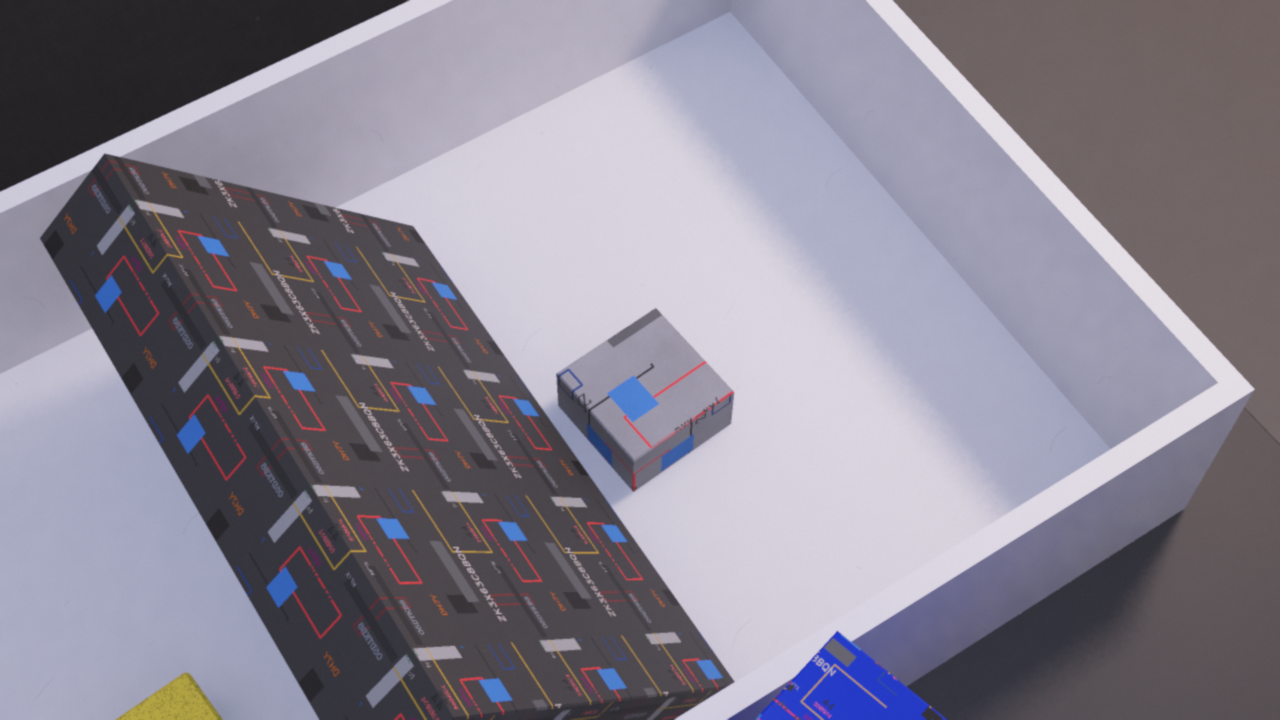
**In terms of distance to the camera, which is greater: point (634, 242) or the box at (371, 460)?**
point (634, 242)

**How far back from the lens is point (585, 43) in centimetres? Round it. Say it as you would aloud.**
one hundred four centimetres

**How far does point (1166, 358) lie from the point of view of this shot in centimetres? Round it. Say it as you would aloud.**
eighty-six centimetres

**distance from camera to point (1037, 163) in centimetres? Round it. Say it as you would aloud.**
eighty-nine centimetres

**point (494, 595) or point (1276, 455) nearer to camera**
point (494, 595)

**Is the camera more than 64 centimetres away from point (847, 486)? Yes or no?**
yes

